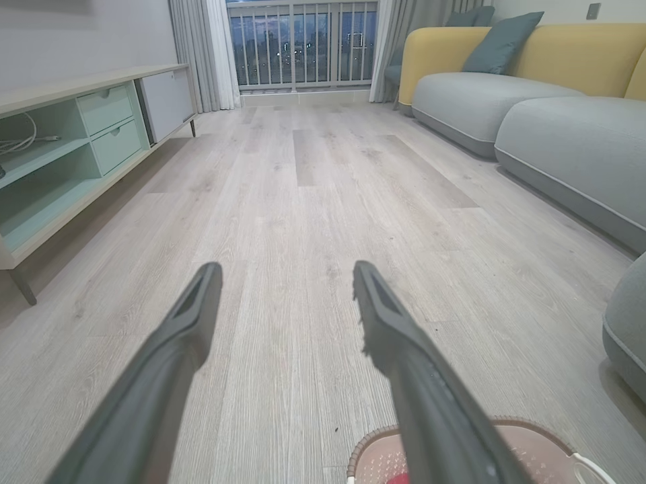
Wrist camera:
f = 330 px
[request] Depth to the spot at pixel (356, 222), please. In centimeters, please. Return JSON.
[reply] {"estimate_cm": 132.5}
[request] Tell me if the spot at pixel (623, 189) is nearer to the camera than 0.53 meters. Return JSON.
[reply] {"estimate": false}
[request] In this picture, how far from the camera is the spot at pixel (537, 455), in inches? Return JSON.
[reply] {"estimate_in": 18.7}
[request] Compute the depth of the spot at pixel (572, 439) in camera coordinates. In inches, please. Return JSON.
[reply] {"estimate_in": 24.0}
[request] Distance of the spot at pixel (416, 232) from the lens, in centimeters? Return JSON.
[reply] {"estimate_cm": 124.8}
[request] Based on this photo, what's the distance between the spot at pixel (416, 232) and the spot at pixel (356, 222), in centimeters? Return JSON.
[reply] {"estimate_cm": 23.0}
